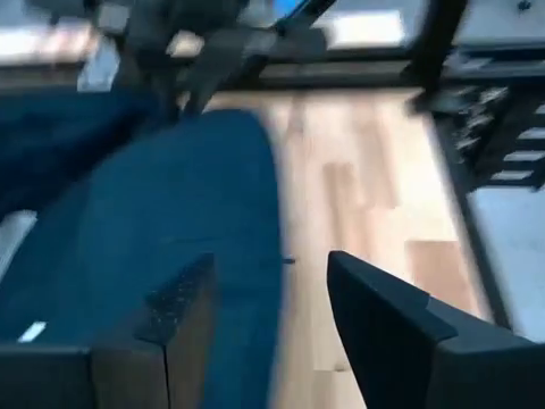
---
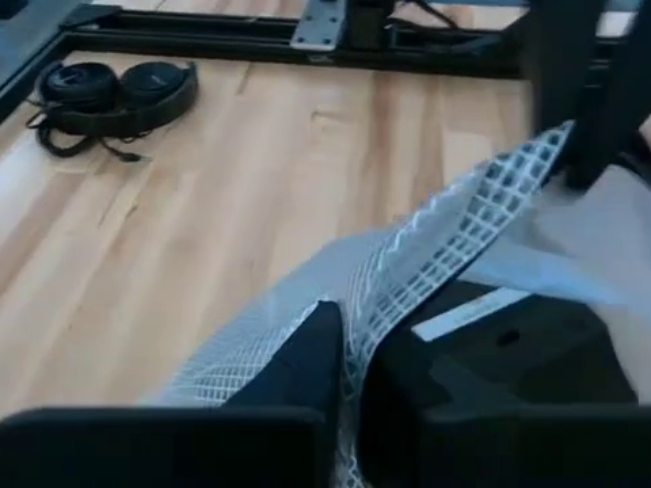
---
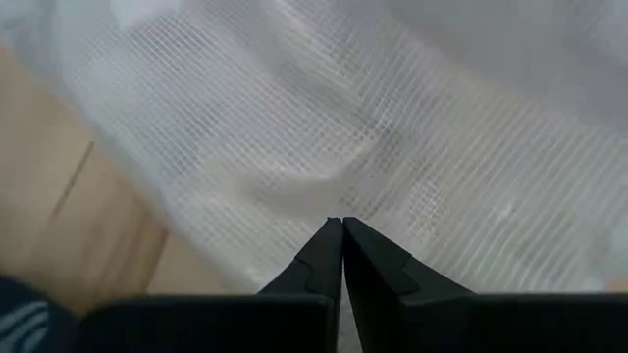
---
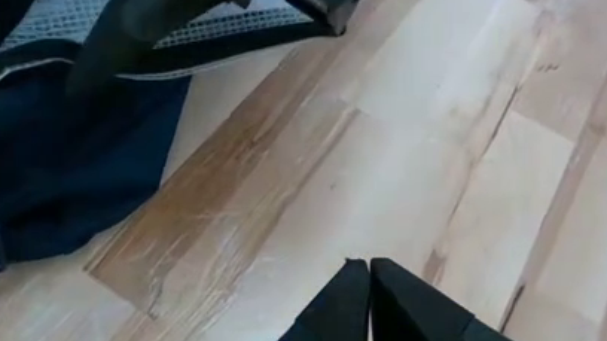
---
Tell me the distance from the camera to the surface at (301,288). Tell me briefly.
The surface at (301,288) is at a depth of 225 mm.

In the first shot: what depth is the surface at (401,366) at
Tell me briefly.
The depth at the surface at (401,366) is 69 mm.

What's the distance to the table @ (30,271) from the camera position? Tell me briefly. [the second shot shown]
The table @ (30,271) is at a depth of 324 mm.

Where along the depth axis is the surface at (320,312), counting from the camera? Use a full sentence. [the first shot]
In camera coordinates, the surface at (320,312) has a depth of 315 mm.

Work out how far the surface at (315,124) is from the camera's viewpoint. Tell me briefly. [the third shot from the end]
The depth of the surface at (315,124) is 443 mm.

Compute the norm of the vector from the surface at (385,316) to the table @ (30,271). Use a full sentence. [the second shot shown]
From the surface at (385,316) to the table @ (30,271) it is 335 mm.

